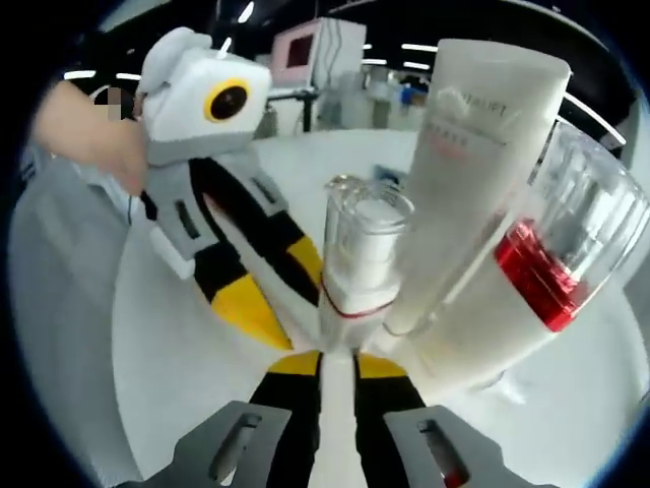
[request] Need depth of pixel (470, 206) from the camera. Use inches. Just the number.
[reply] 2.4
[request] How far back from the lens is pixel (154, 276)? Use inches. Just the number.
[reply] 6.6
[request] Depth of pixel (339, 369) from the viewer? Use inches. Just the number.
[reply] 5.4
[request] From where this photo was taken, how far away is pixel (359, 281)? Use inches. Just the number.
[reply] 2.8
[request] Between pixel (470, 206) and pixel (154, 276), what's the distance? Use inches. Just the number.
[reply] 10.5
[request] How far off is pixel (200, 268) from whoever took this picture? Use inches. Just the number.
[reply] 3.5
